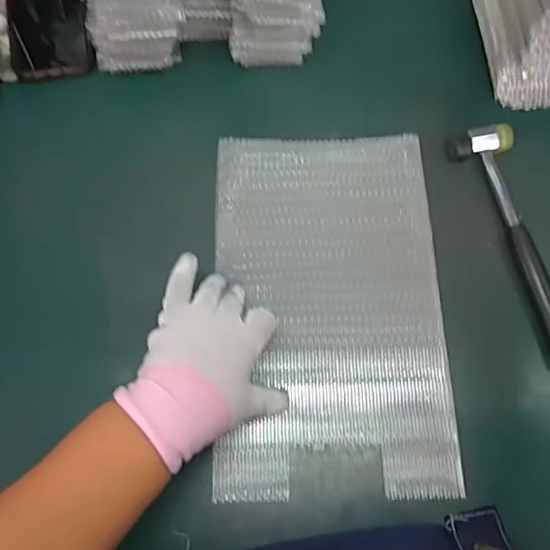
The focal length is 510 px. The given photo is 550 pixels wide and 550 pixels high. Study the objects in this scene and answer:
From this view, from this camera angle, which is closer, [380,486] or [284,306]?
[380,486]

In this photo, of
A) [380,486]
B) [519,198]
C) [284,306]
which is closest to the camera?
[380,486]

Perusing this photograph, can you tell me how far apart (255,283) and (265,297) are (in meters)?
0.015

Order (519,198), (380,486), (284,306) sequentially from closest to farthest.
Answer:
(380,486) < (284,306) < (519,198)

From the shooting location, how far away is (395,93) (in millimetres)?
570

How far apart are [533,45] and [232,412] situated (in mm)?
418

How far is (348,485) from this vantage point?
1.351 feet

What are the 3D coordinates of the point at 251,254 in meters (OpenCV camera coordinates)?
(-0.022, -0.018, 0.468)

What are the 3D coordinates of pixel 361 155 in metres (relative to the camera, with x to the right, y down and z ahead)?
(0.086, -0.119, 0.504)

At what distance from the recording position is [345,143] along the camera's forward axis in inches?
20.10

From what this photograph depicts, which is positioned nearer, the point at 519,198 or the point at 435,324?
the point at 435,324

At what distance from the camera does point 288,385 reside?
436 mm

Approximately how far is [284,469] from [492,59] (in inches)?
17.94

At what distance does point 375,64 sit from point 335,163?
15.1cm

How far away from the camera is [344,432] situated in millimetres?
424

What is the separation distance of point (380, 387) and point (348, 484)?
83mm

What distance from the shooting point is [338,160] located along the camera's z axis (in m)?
0.502

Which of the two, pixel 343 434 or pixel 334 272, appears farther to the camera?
pixel 334 272

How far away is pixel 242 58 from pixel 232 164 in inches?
4.84

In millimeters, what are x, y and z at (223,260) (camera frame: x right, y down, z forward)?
(-47, -14, 468)

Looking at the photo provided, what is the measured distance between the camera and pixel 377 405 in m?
0.431

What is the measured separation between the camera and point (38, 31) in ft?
2.395

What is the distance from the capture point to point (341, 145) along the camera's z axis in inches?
20.04
